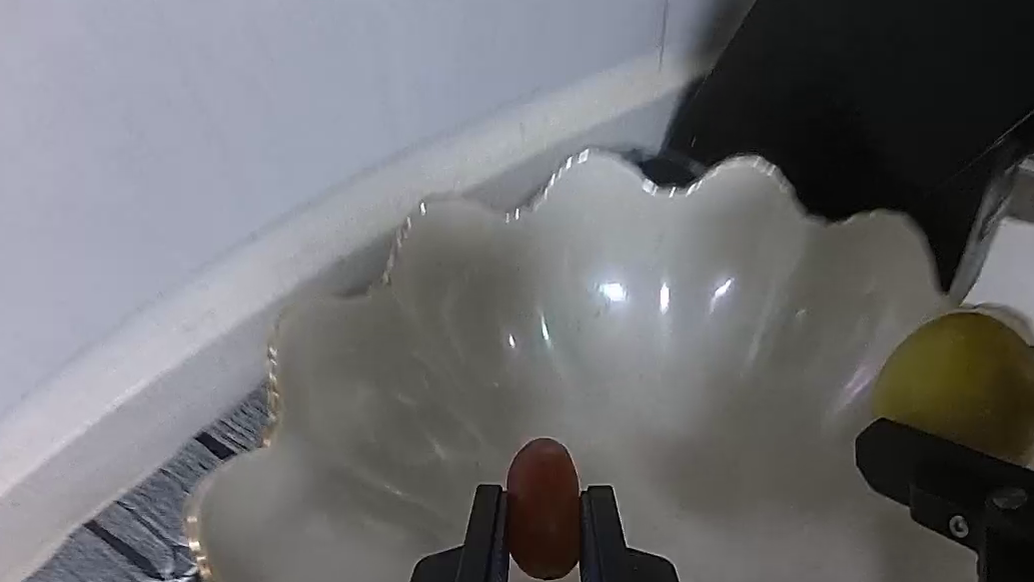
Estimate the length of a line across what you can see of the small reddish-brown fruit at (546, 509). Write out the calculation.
Physical size ≈ 1.4 cm
Opposite edges: (506, 509), (581, 509)
Apparent size = 581 - 506 = 75 px
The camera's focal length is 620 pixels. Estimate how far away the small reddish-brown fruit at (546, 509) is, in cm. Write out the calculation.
Distance from the camera = focal length * physical size / apparent size = 620 * 1.4 / 75 = 11.6 cm
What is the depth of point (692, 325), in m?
0.233
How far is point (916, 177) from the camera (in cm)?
19.7
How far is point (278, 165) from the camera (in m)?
0.203
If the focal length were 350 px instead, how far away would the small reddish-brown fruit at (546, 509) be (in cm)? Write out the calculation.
Distance from the camera = focal length * physical size / apparent size = 350 * 1.4 / 75 = 6.5 cm
